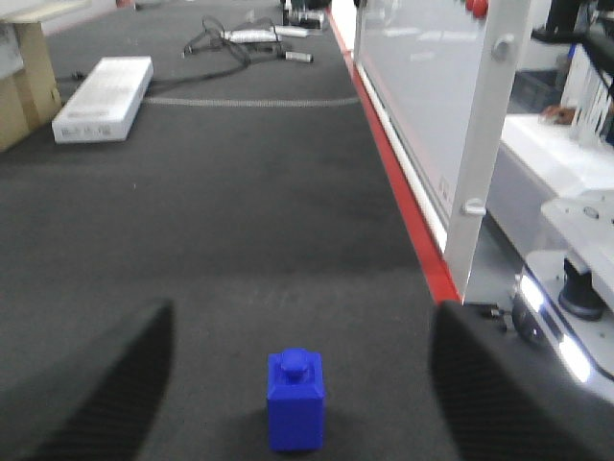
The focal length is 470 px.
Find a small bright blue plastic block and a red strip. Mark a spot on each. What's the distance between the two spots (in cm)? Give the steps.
Small bright blue plastic block: pixel (295, 396), depth: about 37.3 cm
Red strip: pixel (436, 269), depth: about 62.9 cm
Difference across the image: about 19.3 cm
Depth difference = 62.9 - 37.3 = 25.6 cm
Straight-line distance = sqrt(difference across the image^2 + depth difference^2) = sqrt(19.3^2 + 25.6^2) = 32.1 cm
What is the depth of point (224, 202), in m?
0.79
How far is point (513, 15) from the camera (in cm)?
47.2
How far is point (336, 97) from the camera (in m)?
1.27
